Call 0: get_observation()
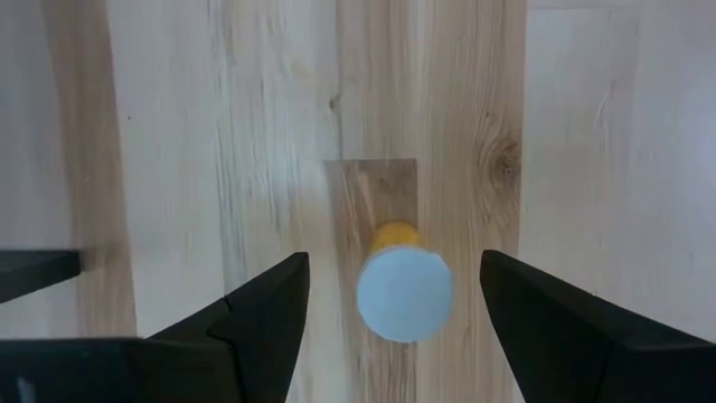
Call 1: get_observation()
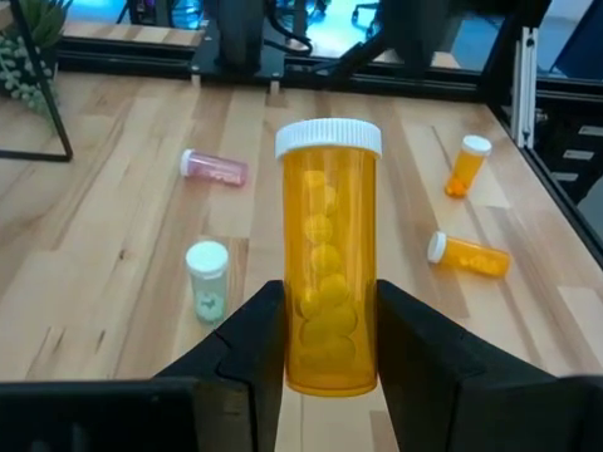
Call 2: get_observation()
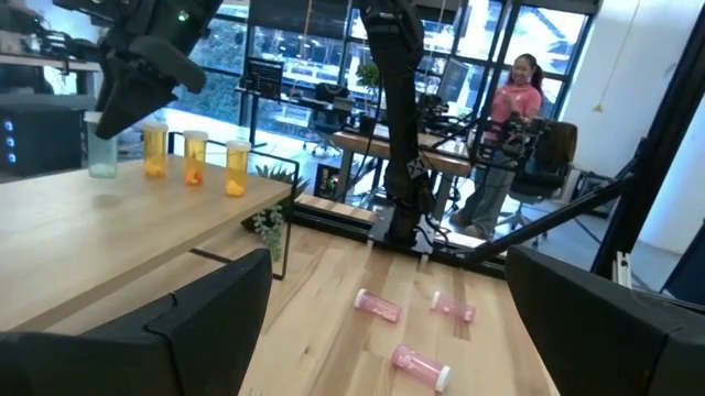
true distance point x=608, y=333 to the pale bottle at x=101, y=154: 424 mm
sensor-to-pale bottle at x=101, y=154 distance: 355 mm
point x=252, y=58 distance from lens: 4289 mm
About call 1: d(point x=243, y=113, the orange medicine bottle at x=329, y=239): 447 mm
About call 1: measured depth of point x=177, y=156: 432 mm
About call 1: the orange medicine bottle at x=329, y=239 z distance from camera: 94 mm
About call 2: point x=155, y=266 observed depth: 266 mm
